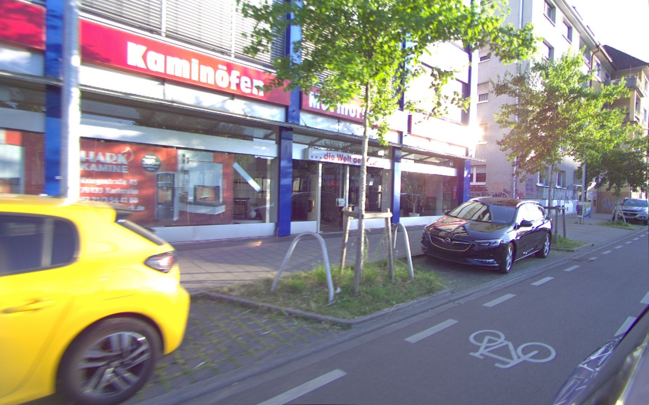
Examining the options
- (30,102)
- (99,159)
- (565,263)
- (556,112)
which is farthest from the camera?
(556,112)

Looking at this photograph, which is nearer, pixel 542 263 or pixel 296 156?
pixel 542 263

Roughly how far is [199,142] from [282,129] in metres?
2.36

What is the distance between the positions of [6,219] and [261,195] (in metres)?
8.87

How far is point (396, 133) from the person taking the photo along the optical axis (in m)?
12.3

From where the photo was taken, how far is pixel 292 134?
32.1 feet

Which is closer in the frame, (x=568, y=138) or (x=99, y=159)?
(x=99, y=159)

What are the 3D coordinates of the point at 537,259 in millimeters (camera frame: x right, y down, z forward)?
(5491, 1469, 8476)

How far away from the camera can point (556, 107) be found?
10896 millimetres

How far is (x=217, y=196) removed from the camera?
8.48 metres

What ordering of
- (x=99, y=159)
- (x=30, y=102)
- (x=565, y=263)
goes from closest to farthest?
(x=99, y=159)
(x=30, y=102)
(x=565, y=263)

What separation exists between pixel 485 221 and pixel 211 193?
21.3 ft

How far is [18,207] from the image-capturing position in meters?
2.22

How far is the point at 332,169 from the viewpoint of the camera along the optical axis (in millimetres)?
15204

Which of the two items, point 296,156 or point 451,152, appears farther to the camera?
point 451,152

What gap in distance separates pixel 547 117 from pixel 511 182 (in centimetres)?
1165

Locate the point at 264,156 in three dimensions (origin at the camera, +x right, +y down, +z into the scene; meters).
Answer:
(-1.80, -1.32, 10.92)

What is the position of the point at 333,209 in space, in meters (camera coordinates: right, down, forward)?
(0.62, 0.45, 15.20)

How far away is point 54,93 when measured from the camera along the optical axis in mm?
6258

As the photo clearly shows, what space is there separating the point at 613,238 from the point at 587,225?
4.78 m

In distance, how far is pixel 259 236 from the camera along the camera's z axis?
925 centimetres

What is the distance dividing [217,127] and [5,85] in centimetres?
466

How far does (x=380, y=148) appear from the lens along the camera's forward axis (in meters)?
12.4
